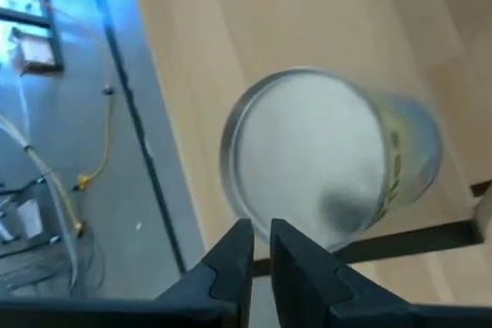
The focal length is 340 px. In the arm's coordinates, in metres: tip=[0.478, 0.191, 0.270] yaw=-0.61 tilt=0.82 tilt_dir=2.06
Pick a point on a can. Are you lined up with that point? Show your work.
Can: at (310, 151)
Going straight down, the gripper lands at: (446, 193)
Gap right in the picture: about 0.006 m (as if seen from straight overhead; perspective puts the point's pixel left of the landing spot)
Gap up in the picture: about 0.027 m
Picture right, in the arm's axes = (cos(yaw), sin(yaw)) = (cos(-0.61), sin(-0.61)) = (0.820, -0.573)
Picture up, in the arm's axes = (-sin(yaw), cos(yaw)) = (0.573, 0.820)
Move = gap right * picture right + gap up * picture up = 0.006 * (0.820, -0.573) + 0.027 * (0.573, 0.820) = (0.020, 0.019) m
New position = tip + move = (0.478, 0.191) + (0.020, 0.019) = (0.498, 0.210) m
Distance to move = sqrt(0.020^2 + 0.019^2) = 0.028 m
Lined up (within 0.02 m)? 0.028 >= 0.02, so no
